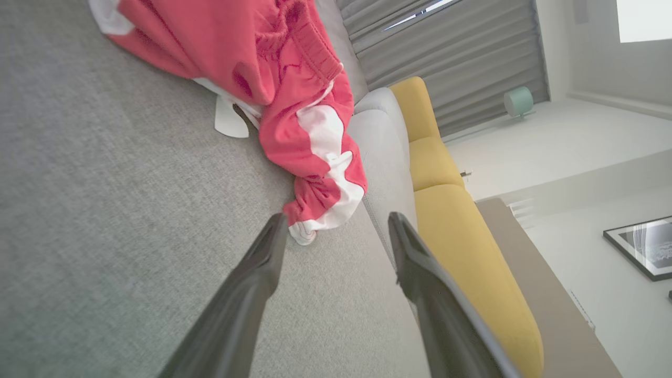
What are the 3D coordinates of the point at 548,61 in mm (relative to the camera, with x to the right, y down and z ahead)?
(2470, -1621, 2866)

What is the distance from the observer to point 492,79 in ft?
10.189

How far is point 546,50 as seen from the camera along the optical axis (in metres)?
2.818

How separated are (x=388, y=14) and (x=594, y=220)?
2.946 meters

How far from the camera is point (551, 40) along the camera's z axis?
276.5 centimetres

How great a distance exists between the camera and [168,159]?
0.143m

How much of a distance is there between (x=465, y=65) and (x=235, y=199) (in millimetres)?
3753

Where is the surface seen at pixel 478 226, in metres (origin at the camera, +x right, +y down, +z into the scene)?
(0.672, 0.123, 1.207)

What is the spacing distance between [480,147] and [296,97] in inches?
117.53

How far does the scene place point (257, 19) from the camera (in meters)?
0.162

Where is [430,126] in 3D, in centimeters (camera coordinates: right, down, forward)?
(97.4, -77.2, 264.8)

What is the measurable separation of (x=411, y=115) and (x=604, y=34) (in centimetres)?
192.0

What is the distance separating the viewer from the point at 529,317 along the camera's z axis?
2.568 ft

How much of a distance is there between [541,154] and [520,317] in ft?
6.149

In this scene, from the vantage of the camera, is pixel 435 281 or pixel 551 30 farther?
pixel 551 30

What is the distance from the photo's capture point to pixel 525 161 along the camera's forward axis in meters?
2.076

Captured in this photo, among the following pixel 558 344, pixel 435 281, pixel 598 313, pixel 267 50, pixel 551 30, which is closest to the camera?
pixel 435 281

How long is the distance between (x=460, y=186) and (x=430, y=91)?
2.184 m

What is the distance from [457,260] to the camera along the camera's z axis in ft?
3.386

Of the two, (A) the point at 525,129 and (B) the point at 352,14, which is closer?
(A) the point at 525,129

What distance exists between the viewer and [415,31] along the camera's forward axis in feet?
9.998

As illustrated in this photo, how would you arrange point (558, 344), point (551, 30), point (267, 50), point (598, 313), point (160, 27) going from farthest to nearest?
1. point (551, 30)
2. point (598, 313)
3. point (558, 344)
4. point (267, 50)
5. point (160, 27)

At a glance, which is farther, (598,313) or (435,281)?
(598,313)
